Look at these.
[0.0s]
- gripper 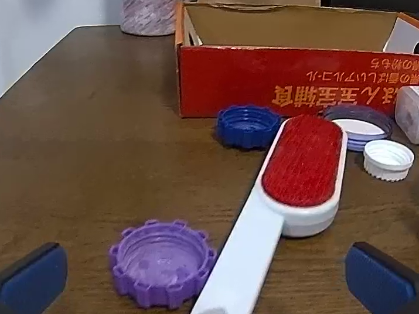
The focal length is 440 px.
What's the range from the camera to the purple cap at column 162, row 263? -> around 22.1 cm
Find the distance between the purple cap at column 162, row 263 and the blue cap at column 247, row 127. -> around 17.4 cm
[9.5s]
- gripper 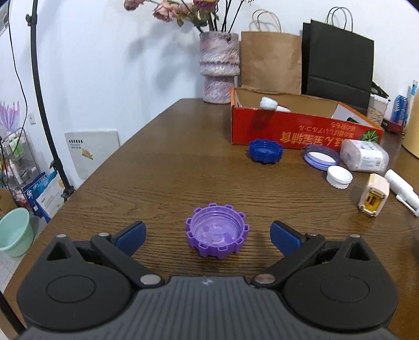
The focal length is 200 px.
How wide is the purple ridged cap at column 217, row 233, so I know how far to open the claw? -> around 5.3 cm
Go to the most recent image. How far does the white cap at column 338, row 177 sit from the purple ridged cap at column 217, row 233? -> around 19.3 cm
